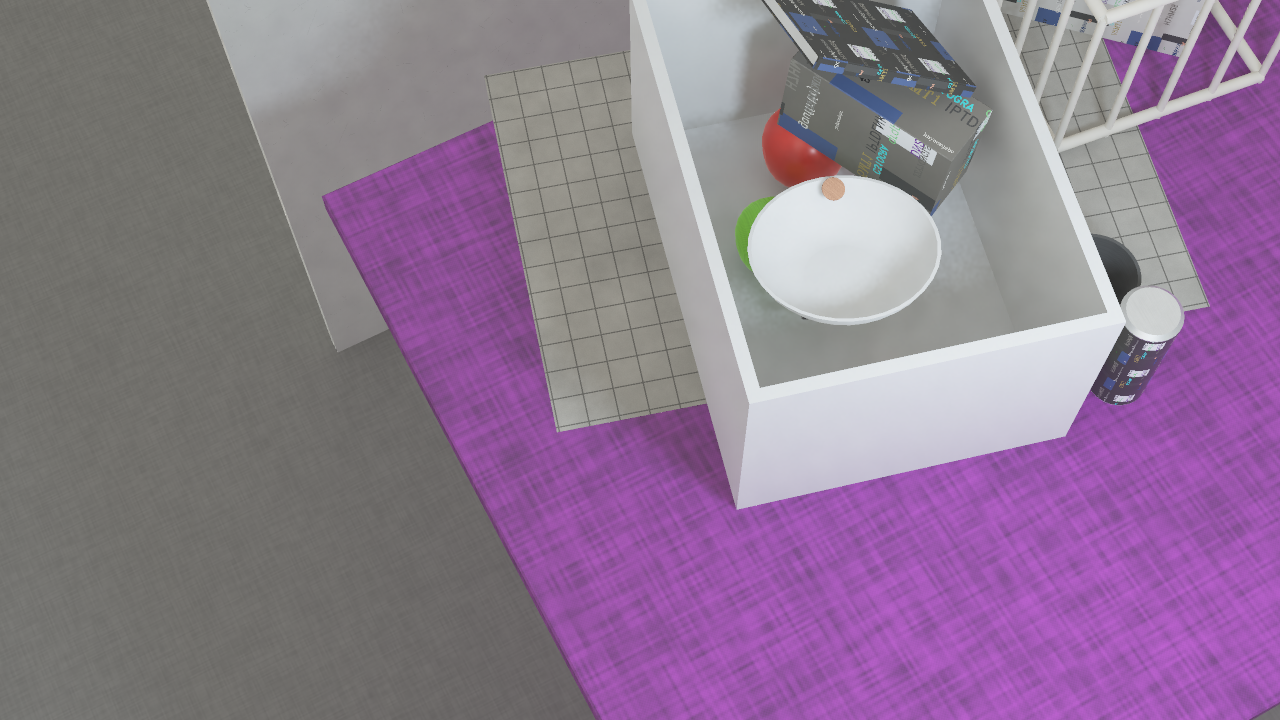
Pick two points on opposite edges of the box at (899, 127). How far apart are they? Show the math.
Actual span ≈ 17.6 cm
Edge pixels: (789, 68), (968, 165)
Apparent span = √((968 − 789)² + (165 − 68)²) = 204 px
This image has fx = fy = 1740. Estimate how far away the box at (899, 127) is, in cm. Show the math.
Distance from the camera = focal length × actual span / apparent span = 1740 × 17.6 / 204 = 150.1 cm
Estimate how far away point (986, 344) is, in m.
1.330
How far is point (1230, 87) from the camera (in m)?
1.682
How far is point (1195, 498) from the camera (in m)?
1.509
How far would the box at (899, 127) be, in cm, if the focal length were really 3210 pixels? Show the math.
Distance from the camera = focal length × actual span / apparent span = 3210 × 17.6 / 204 = 276.9 cm
